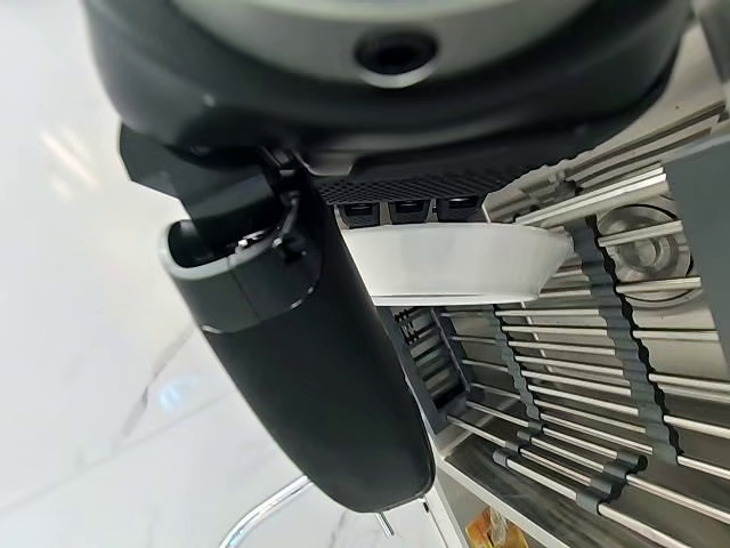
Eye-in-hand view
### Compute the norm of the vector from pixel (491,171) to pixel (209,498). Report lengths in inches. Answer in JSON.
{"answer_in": 18.8}

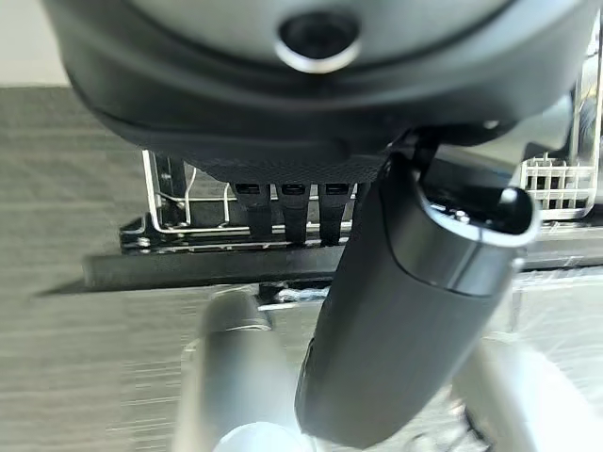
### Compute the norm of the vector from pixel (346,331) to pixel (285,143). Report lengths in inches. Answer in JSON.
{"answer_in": 1.6}

